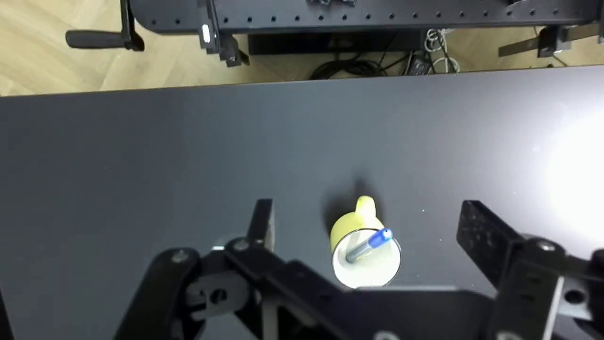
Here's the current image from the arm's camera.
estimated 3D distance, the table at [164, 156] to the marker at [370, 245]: 0.329m
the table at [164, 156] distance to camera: 0.524m
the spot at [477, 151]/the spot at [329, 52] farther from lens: The spot at [329, 52]
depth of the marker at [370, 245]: 0.460m
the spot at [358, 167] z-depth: 0.533m
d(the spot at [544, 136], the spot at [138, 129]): 0.610m
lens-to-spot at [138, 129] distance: 0.513m
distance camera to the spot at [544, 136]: 0.526m
